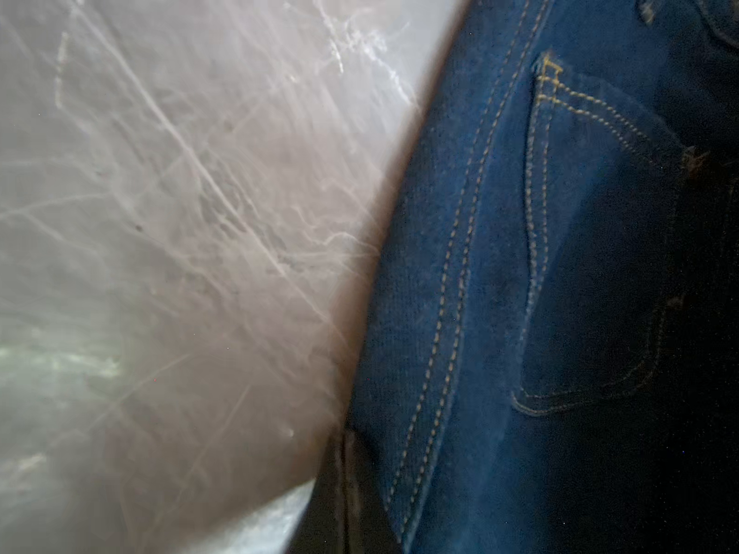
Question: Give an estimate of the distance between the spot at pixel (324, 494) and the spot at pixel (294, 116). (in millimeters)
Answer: approximately 85 mm

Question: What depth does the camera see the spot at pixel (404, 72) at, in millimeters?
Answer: approximately 93 mm

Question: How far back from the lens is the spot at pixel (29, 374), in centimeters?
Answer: approximately 5.8 cm

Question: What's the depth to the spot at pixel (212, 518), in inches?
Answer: approximately 3.2 in

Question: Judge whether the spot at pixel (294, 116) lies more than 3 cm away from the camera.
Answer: yes

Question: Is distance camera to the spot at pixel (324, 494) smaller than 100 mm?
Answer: yes

